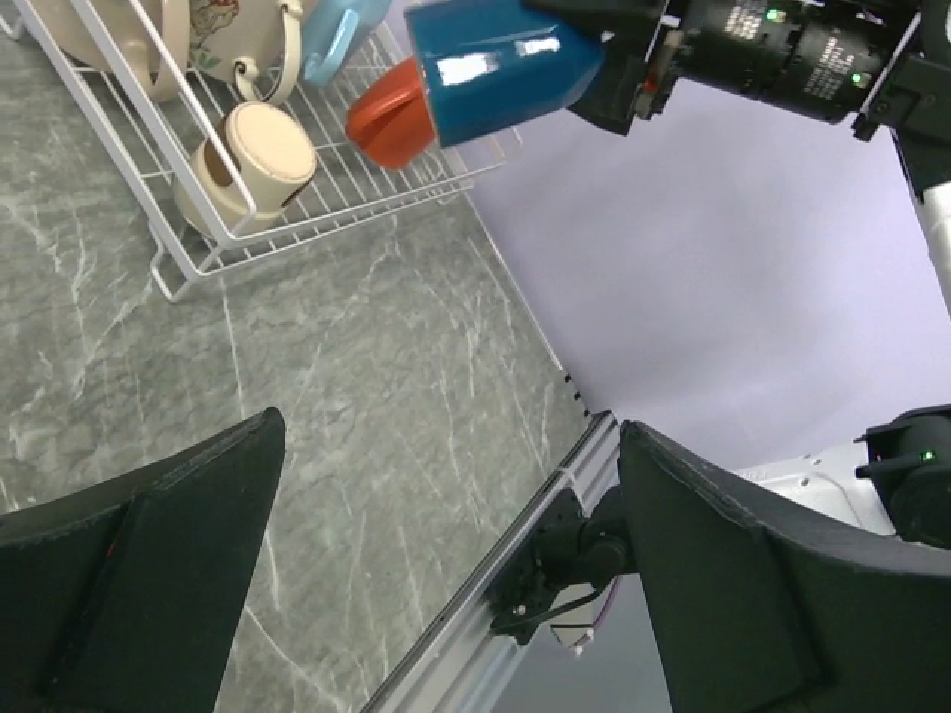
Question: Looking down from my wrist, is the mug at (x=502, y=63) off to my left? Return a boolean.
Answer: False

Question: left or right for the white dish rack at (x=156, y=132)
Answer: left

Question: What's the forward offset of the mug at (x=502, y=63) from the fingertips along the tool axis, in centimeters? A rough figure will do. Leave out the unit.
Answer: 25

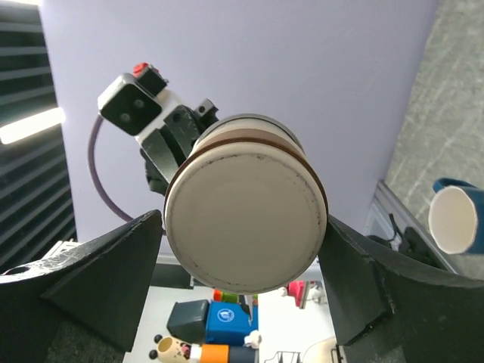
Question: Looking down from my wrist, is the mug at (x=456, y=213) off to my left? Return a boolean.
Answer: False

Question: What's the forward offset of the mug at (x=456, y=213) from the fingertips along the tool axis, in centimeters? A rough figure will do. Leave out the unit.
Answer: 12

